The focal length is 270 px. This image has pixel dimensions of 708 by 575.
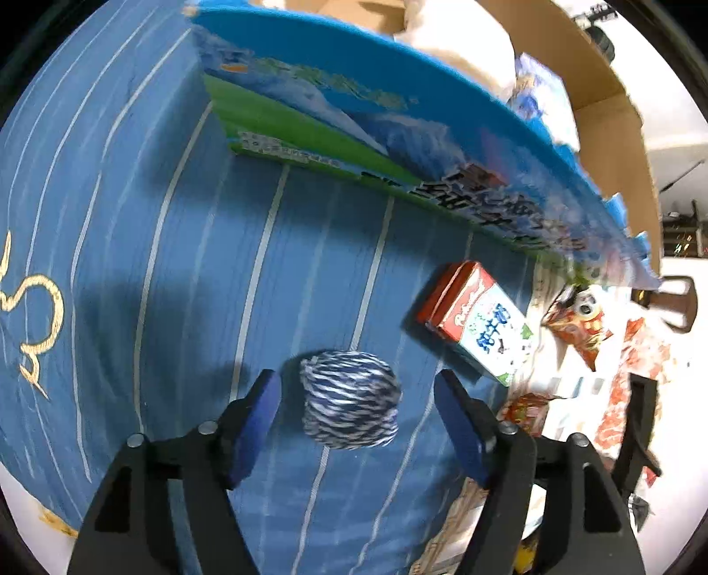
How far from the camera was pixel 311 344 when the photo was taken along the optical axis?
0.168m
